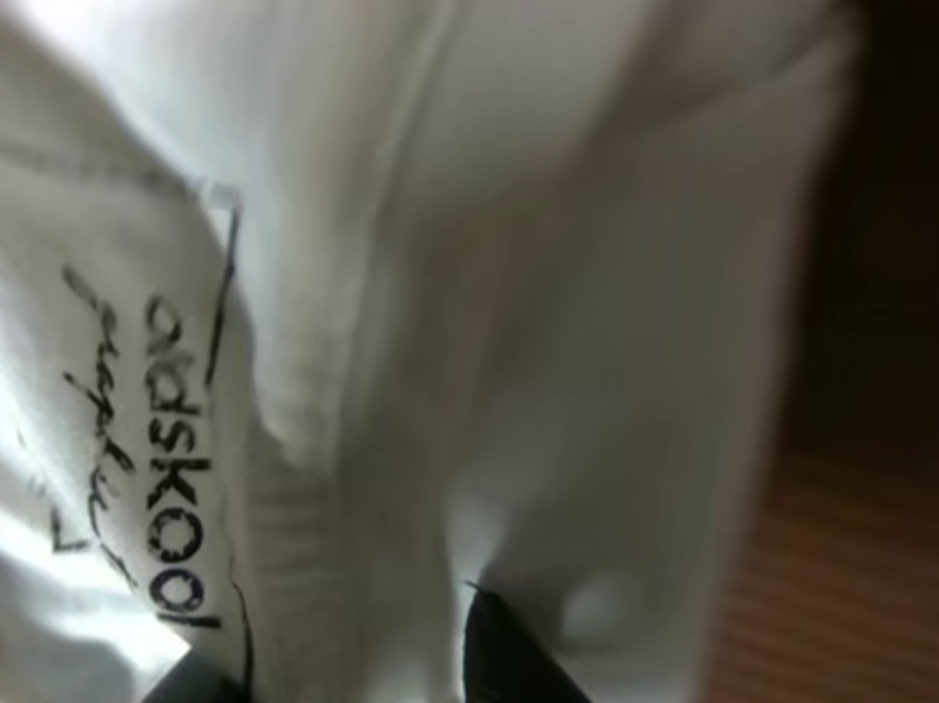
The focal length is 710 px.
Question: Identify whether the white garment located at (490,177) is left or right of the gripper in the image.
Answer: right

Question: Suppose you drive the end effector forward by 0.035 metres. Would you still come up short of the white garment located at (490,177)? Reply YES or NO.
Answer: NO

